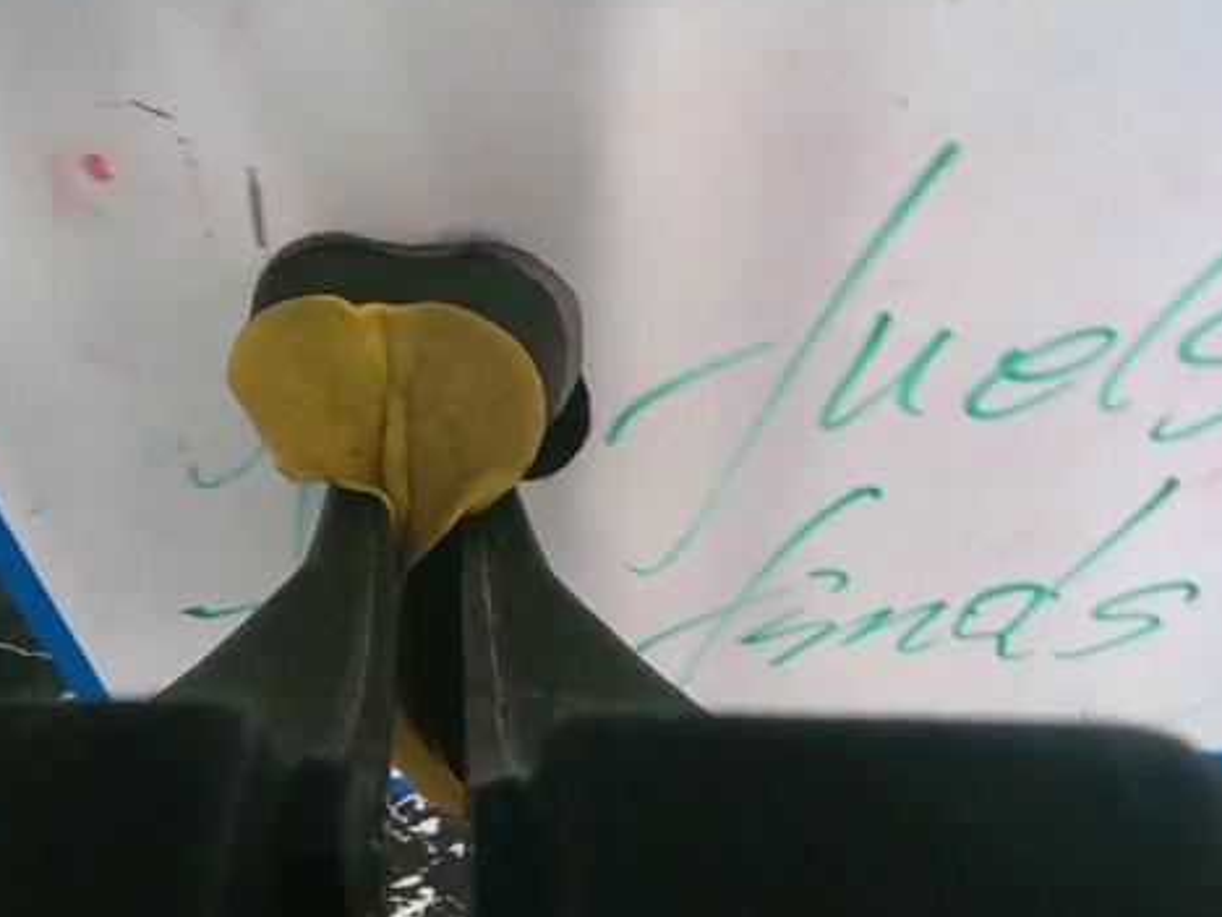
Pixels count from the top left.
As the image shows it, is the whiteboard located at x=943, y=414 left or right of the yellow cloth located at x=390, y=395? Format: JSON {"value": "right"}
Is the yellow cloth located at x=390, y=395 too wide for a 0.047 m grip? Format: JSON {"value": false}
